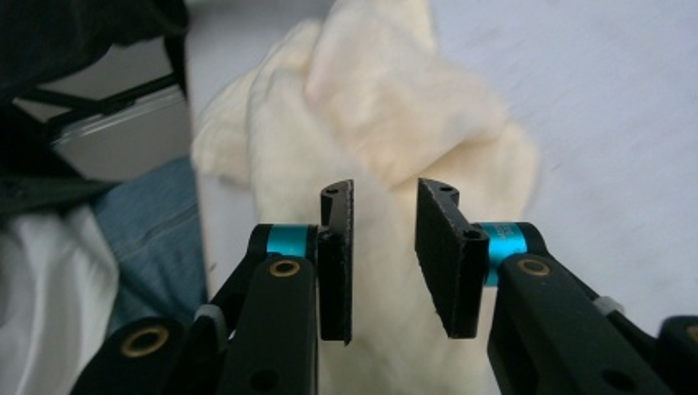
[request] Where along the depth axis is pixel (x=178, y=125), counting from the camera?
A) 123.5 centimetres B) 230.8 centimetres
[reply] A) 123.5 centimetres
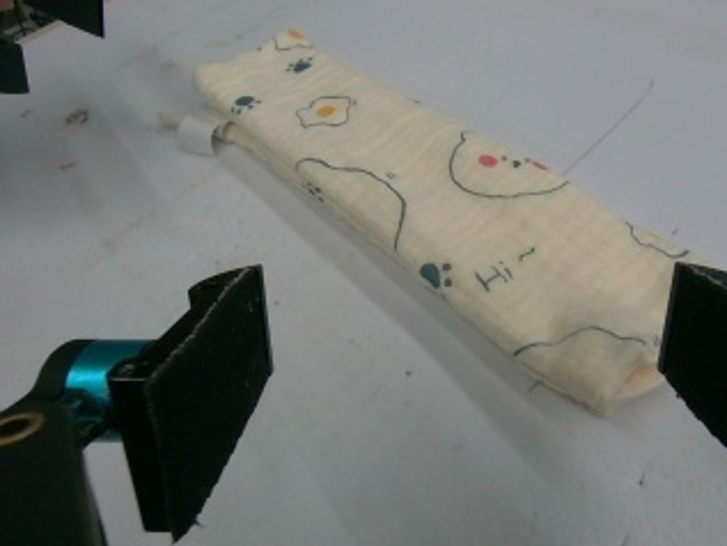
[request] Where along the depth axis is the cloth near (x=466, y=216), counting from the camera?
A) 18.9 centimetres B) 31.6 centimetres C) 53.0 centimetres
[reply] A) 18.9 centimetres
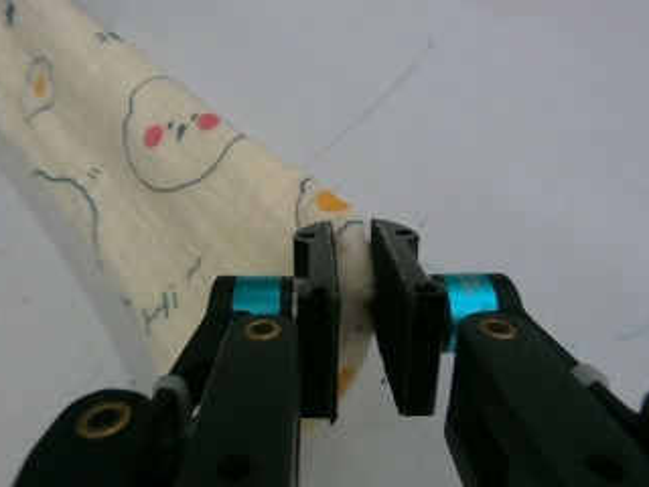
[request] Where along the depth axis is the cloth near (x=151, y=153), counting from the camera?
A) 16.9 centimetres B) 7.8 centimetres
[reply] A) 16.9 centimetres
